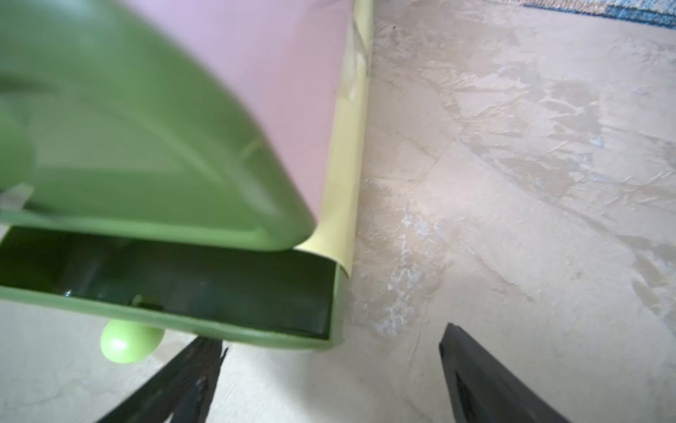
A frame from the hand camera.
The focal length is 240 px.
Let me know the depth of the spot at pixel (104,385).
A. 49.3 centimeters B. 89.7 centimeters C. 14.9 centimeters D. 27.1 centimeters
C.
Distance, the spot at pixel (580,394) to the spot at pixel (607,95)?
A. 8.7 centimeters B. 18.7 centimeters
B.
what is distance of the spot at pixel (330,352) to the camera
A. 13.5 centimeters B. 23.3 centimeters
A.
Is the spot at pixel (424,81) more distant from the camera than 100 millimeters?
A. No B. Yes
B.
